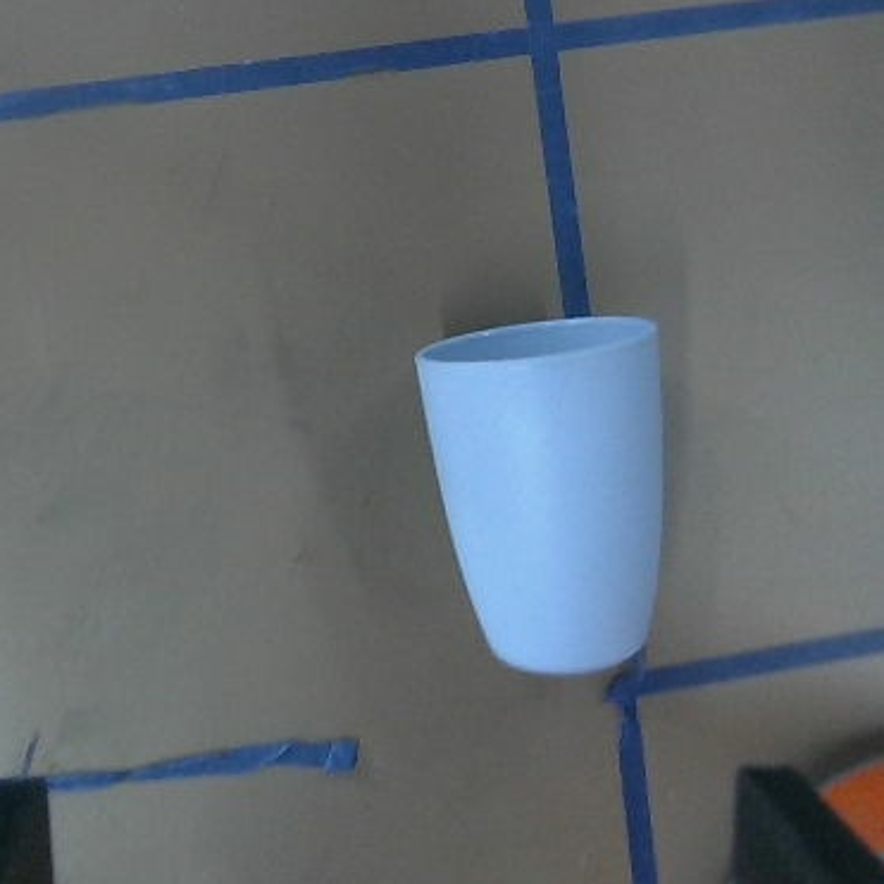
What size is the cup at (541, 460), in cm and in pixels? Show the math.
Real size ≈ 12.1 cm
Edges: (537, 322), (549, 672)
Apparent size = sqrt((549 - 537)^2 + (672 - 322)^2) = 350 px
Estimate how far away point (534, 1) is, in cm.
39.2
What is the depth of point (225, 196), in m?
0.388
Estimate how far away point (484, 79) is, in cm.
39.3
